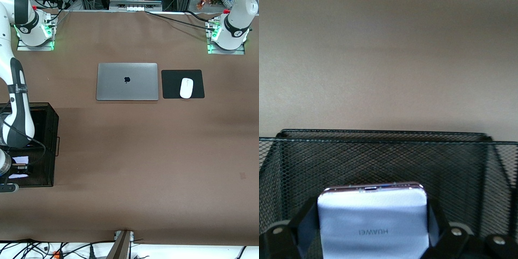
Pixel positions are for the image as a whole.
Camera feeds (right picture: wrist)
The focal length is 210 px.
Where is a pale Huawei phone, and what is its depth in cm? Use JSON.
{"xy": [372, 224], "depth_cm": 13.9}
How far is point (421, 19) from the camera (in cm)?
23.9
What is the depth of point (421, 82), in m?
0.245
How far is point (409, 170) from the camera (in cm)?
25.1
